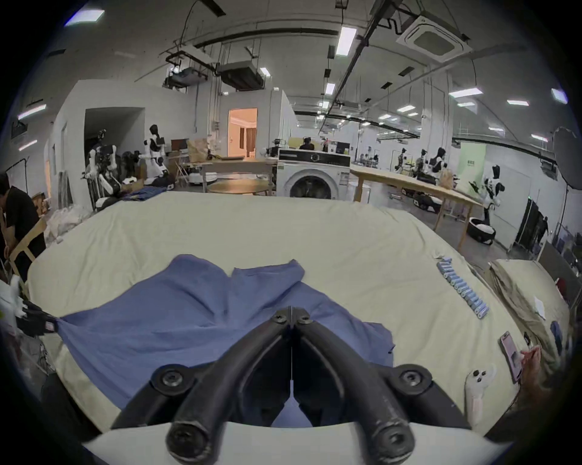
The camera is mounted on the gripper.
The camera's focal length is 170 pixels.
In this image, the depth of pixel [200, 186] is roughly 3.51 m.
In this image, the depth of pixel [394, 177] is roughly 1.29 m.
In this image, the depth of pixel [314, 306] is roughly 0.30 m.
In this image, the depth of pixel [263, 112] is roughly 5.07 m.
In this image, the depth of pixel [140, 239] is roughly 0.45 m.
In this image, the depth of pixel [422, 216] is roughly 2.85 m.
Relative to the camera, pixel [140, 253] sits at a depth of 0.39 m.
